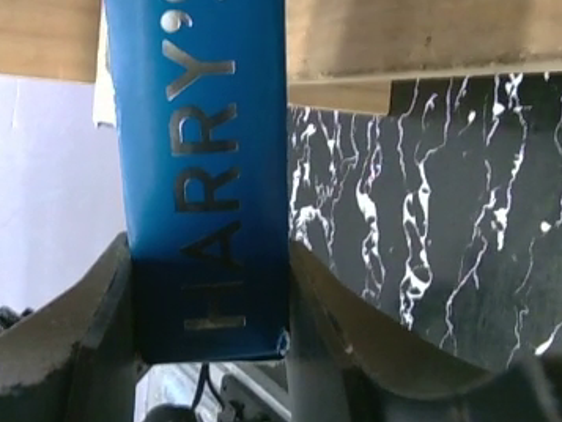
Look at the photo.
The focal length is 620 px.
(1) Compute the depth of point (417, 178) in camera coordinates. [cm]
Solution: about 47.4 cm
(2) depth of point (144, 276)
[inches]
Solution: about 4.7 in
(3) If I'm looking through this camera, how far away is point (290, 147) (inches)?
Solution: about 23.8 in
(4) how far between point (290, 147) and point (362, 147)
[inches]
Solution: about 4.0 in
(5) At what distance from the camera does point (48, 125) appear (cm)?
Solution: about 71.9 cm
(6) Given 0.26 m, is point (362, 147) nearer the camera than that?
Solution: no
